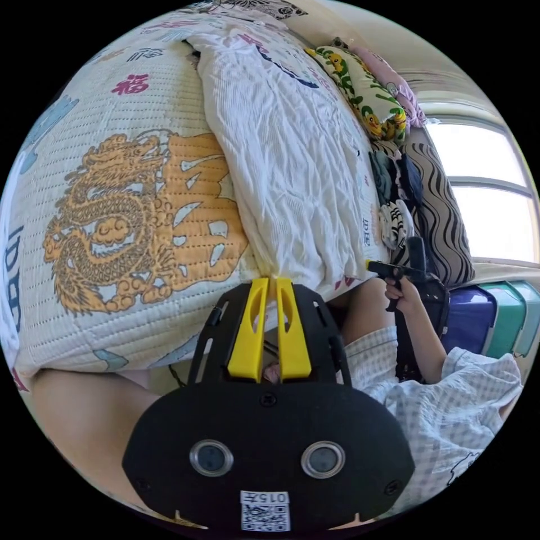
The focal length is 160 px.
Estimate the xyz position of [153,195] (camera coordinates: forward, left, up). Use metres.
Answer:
(0.106, 0.104, 0.071)

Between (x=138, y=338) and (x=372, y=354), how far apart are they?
0.49 meters

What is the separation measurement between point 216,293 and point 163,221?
0.269 ft

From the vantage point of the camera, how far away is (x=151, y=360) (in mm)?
117

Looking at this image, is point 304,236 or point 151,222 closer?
point 151,222

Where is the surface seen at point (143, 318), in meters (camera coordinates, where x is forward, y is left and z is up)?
(0.100, 0.103, -0.034)

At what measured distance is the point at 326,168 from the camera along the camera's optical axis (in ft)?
0.89

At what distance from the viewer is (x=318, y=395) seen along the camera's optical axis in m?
0.05

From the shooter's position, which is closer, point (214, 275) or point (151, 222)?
point (151, 222)

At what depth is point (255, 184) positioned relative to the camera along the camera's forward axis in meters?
0.15

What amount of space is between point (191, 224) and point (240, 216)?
0.176ft

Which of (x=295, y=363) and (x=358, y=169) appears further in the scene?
(x=358, y=169)

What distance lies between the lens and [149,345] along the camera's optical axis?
4.36 inches

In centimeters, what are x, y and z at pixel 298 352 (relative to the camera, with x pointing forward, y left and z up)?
(6.8, -1.3, -3.6)

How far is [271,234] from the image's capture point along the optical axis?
6.77 inches

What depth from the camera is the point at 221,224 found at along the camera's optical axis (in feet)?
0.49

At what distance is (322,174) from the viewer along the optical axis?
26.3 centimetres

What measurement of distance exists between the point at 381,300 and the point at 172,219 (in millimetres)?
608

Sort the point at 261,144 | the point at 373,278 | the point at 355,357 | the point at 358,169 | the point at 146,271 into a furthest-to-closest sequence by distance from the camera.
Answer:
the point at 373,278
the point at 358,169
the point at 355,357
the point at 261,144
the point at 146,271

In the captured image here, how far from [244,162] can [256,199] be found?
4.6 centimetres

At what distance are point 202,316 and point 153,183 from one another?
0.442 ft

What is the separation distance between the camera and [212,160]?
137 millimetres

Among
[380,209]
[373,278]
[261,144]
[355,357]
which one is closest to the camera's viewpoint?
[261,144]
